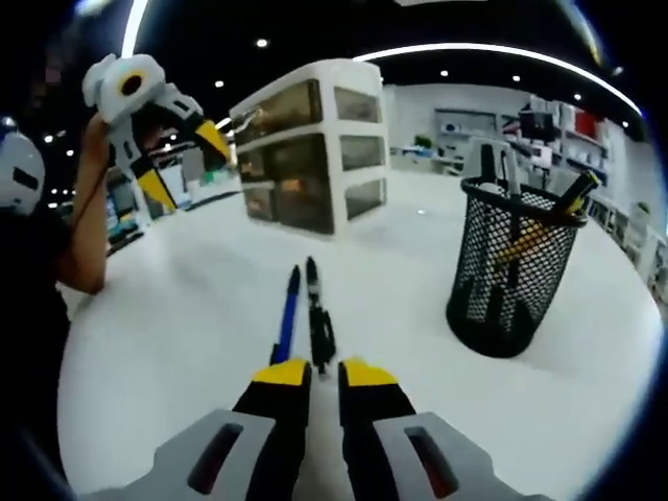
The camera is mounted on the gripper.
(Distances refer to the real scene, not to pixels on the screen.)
Point (361, 295) and point (281, 265) are 4.1 inches apart.
Point (180, 119) sits 6.1 inches from the camera.
distance from point (227, 348) to point (343, 78) is roughly 12.6 inches
The depth of point (343, 78) minus the depth of point (276, 335) comes out to 2.5 inches.
Looking through the camera, point (227, 348) is about 5.6 inches away.
The Euclidean distance from point (363, 154) to point (180, 119) measures 9.5 inches.
Point (361, 295) lies at roughly 7.2 inches from the camera.
In the depth comparison of point (281, 265) and point (363, 154), the closer one is point (281, 265).
